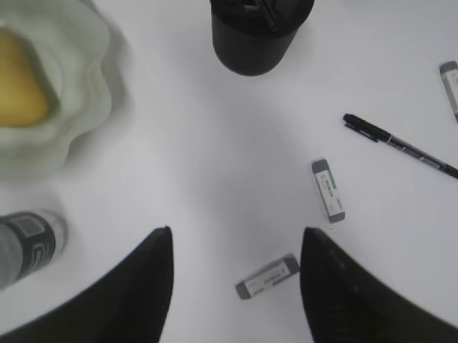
> What is the fingertip distance to the mango (centimetres)? It may not be in the frame, in which case answer 'None'.
about 28.3 centimeters
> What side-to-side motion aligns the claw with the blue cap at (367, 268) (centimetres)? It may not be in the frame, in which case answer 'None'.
None
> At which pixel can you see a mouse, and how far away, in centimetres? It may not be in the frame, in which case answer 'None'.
None
> Report the depth value at the pale green plate. Measure in centimetres. It may not be in the frame, in which case answer 'None'.
about 32.3 centimeters
